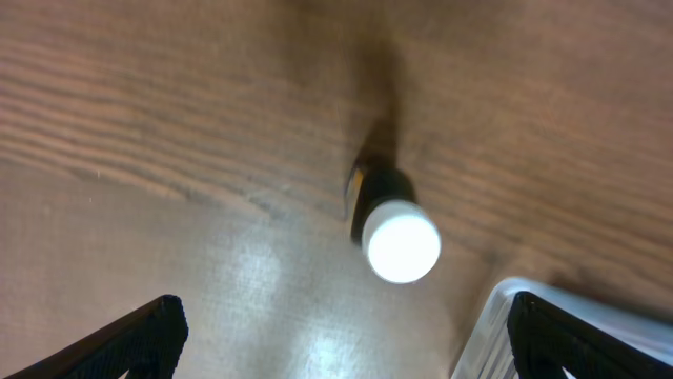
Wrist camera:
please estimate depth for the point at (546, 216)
approx. 25.8 centimeters
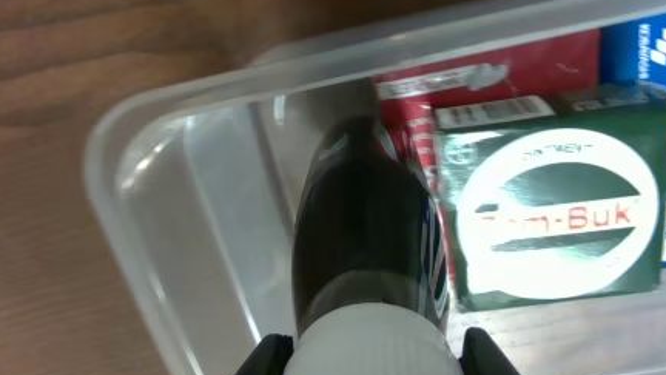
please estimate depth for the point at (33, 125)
approx. 20.7 centimeters
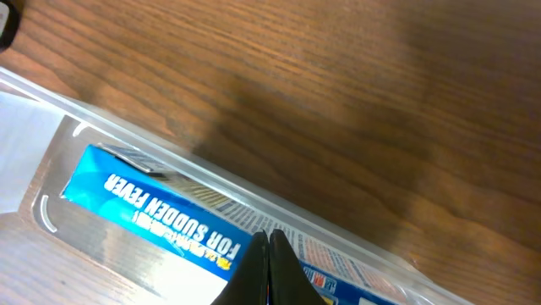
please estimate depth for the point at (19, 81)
approx. 23.1 centimeters
